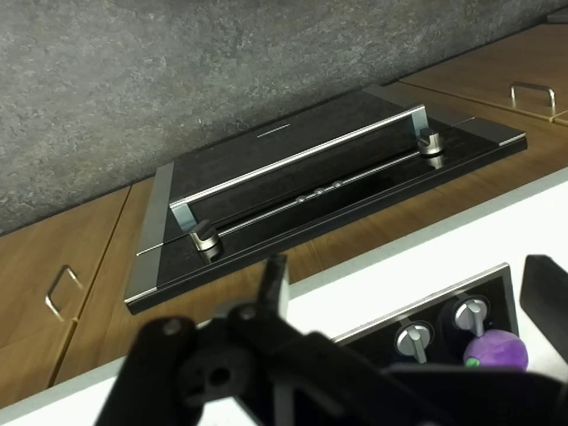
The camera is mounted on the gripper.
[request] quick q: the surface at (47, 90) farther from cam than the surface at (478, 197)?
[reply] yes
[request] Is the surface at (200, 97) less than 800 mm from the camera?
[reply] no
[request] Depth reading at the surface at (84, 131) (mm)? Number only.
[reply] 1217
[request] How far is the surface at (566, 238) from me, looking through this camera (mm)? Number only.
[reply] 491
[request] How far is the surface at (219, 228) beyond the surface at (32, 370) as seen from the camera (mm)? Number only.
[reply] 137
